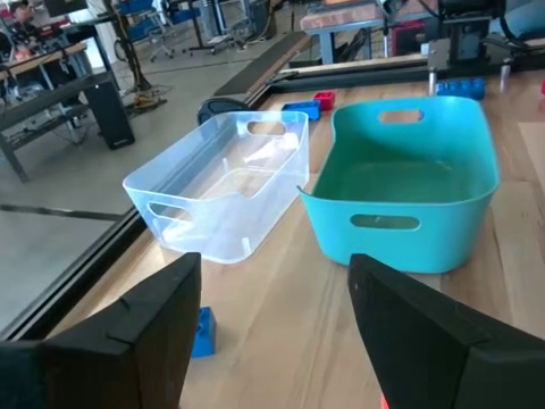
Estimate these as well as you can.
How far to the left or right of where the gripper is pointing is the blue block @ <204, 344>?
0.043 meters to the left

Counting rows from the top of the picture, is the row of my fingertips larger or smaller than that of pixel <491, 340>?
smaller

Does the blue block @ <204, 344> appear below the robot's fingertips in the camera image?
yes

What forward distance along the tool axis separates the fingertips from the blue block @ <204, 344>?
approx. 0.123 meters

